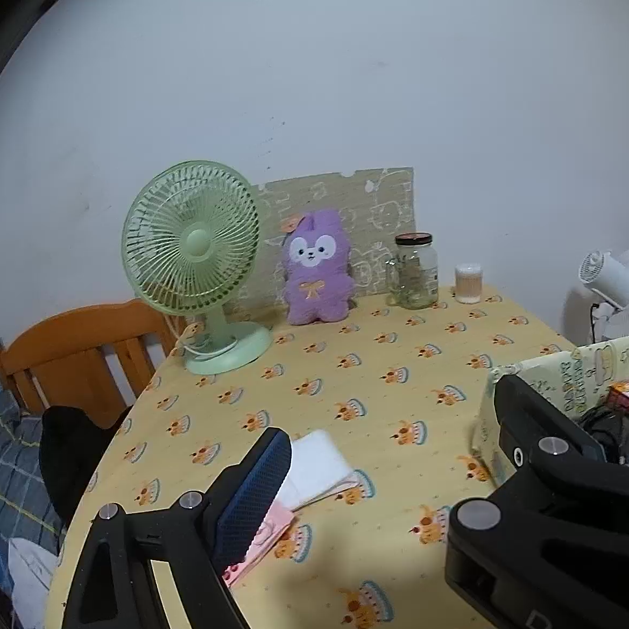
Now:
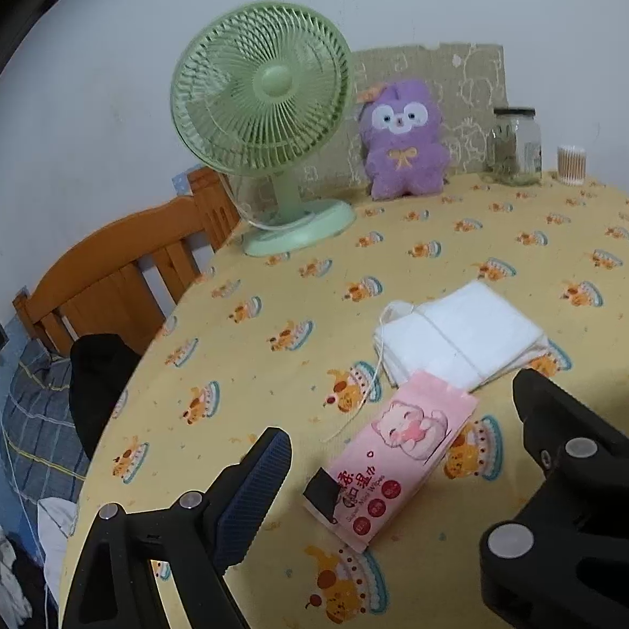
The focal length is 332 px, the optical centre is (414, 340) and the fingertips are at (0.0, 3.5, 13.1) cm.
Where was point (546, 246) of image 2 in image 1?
[405, 383]
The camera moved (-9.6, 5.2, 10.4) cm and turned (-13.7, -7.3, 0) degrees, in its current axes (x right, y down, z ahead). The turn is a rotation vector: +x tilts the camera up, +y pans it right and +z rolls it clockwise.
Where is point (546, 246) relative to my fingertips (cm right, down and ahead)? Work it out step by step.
Match in image 1: (405, 383)
Lens distortion: too large to triangulate
Depth ≈ 31.4 cm
Right of the camera ≈ 13.7 cm
Down from the camera ≈ -9.7 cm
From the fingertips = (right, down, depth) - fingertips = (13.7, -9.7, 31.4) - (0.0, 3.5, 13.1) = (13.7, -13.2, 18.3) cm
Between the fingers? no
